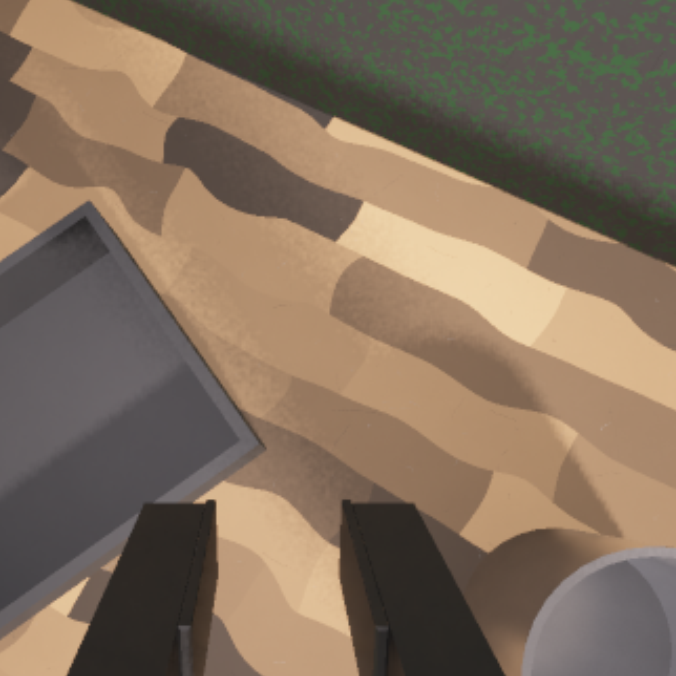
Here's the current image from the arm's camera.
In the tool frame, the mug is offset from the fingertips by 15.5 cm right, 10.7 cm down and 9.1 cm forward.
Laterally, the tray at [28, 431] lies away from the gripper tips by 12.1 cm left.
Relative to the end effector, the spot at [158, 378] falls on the left.
